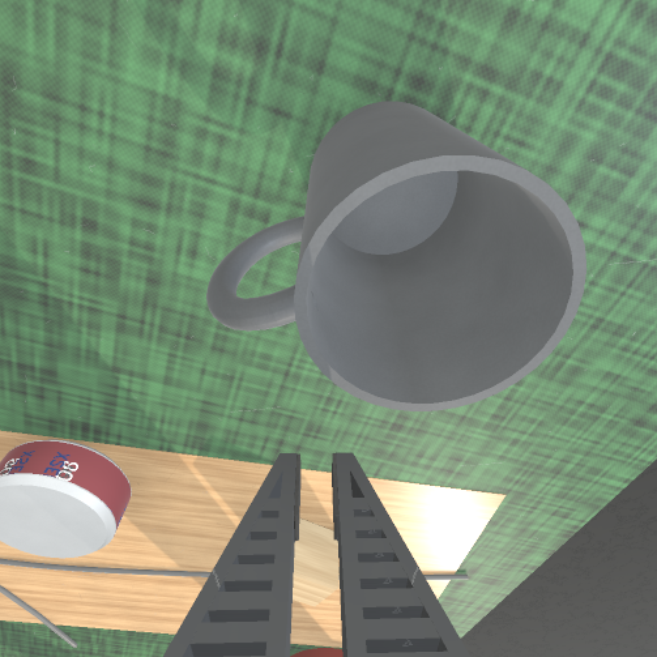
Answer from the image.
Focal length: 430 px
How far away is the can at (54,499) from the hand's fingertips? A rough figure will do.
Approximately 22 centimeters
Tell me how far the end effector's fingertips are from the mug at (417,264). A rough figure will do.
Approximately 11 centimeters
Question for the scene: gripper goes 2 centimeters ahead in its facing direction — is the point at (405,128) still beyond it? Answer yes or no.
Yes
